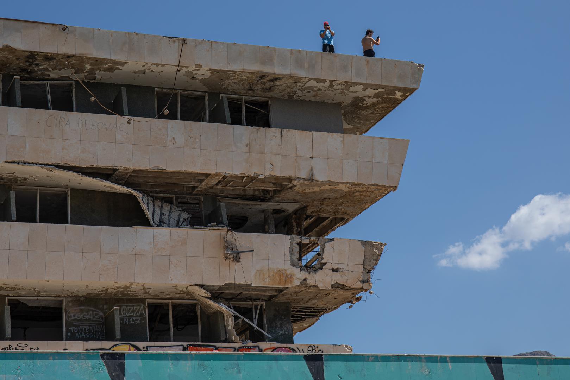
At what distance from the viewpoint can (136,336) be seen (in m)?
27.3

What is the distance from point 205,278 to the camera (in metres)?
26.5

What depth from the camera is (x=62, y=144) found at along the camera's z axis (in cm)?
2594

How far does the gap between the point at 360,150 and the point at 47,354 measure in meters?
13.9

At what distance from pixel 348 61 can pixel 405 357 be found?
11555 millimetres

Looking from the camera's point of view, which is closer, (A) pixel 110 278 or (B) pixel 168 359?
(B) pixel 168 359

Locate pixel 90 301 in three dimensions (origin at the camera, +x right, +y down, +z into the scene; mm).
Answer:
(-6382, 3641, 27594)

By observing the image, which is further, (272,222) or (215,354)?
(272,222)

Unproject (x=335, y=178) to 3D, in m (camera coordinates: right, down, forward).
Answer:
(1.69, -0.40, 28.27)

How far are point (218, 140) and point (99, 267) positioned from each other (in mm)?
5572

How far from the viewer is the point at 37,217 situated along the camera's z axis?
26.4 m

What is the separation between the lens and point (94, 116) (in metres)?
26.3

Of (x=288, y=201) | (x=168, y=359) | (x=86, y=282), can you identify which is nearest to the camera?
(x=168, y=359)

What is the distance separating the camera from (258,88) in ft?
94.8

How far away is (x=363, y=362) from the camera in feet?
67.9

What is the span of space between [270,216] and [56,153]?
851cm

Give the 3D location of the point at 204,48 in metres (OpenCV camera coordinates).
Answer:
(-2.61, -4.60, 27.33)

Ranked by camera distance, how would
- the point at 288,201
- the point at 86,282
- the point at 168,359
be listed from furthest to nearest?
the point at 288,201 > the point at 86,282 > the point at 168,359

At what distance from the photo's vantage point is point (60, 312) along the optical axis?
2858 centimetres

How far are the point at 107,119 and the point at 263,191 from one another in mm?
6192

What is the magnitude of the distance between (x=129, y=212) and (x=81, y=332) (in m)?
4.17

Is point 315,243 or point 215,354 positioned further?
point 315,243

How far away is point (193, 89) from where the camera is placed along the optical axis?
28.8 metres
